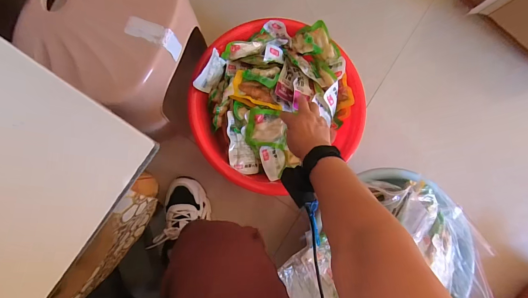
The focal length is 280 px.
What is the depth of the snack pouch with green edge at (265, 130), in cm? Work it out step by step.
Edge pixels: (258, 107), (258, 148)
Physical size ≈ 8.7 cm
Size in the image = 148 − 107 = 41 px
Depth = focal length × physical size ÷ size in the image = 280 × 8.7 ÷ 41 = 59.4 cm
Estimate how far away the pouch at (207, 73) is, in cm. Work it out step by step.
Edge pixels: (217, 50), (195, 88)
Physical size ≈ 9.0 cm
Size in the image = √((217 − 195)² + (88 − 50)²) = 44 px
Depth = focal length × physical size ÷ size in the image = 280 × 9.0 ÷ 44 = 57.3 cm
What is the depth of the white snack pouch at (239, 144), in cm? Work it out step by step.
Edge pixels: (227, 112), (258, 172)
Physical size ≈ 14.5 cm
Size in the image = √((258 − 227)² + (172 − 112)²) = 68 px
Depth = focal length × physical size ÷ size in the image = 280 × 14.5 ÷ 68 = 59.7 cm
